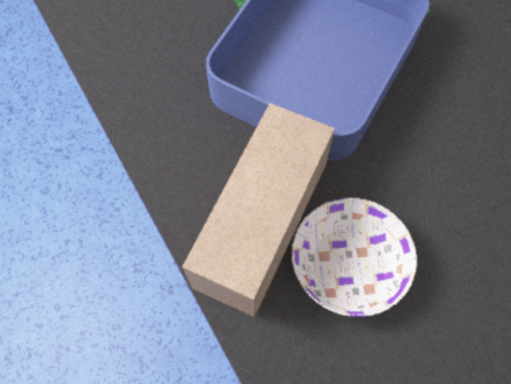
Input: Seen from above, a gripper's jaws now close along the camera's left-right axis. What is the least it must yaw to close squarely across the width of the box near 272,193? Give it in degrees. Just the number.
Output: 25
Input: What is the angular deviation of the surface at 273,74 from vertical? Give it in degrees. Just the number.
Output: 90
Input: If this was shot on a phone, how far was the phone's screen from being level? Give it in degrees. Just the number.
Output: 26
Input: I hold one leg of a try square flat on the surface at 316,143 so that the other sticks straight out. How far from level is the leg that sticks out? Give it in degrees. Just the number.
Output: 89
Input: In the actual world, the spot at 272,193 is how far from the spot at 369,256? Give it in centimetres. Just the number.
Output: 17.4
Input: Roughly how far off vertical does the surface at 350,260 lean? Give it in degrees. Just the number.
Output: 90
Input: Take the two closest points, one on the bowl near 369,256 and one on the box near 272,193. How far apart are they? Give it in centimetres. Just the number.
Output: 0.6
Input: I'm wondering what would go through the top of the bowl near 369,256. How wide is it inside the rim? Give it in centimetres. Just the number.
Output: 15.8
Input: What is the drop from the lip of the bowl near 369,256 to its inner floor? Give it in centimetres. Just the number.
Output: 3.8
